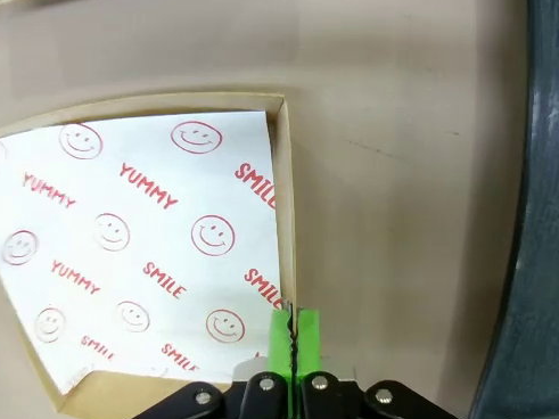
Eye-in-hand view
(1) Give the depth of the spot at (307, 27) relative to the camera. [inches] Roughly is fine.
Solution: 5 inches
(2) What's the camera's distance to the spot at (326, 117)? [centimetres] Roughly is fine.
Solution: 15 centimetres
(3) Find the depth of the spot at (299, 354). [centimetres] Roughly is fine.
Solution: 12 centimetres
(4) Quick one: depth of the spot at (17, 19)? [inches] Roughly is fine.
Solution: 6 inches
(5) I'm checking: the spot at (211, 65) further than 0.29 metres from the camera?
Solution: No
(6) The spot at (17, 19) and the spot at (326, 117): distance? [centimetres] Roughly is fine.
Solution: 15 centimetres
